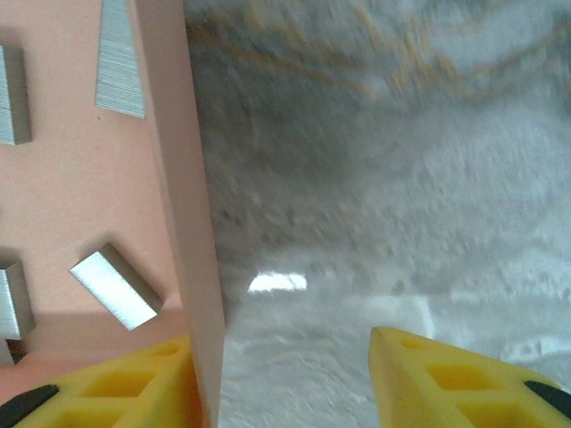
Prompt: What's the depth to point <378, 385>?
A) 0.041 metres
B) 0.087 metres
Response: B

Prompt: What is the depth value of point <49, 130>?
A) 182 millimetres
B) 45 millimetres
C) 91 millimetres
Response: C

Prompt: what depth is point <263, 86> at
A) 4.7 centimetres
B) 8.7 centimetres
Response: B

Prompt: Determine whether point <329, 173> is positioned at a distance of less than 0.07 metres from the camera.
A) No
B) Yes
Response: A

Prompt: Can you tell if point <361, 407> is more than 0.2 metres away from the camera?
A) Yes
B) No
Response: B

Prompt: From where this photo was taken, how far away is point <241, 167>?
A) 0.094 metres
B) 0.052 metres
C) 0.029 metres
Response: A

